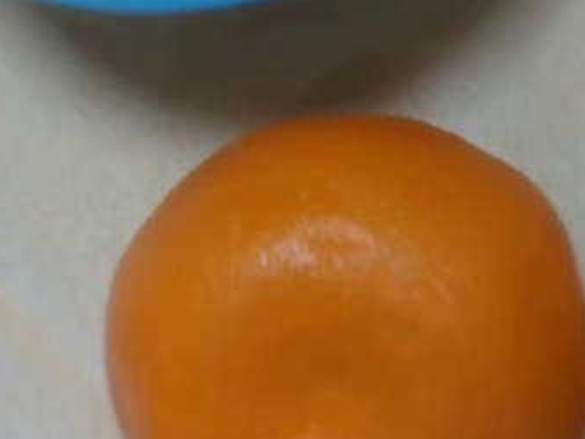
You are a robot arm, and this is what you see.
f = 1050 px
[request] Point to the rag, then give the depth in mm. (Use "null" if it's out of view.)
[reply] null
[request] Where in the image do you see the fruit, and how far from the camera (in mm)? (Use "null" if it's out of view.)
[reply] x=348, y=339, 147 millimetres
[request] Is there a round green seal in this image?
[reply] no
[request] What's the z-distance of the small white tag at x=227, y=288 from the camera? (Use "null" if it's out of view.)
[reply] null
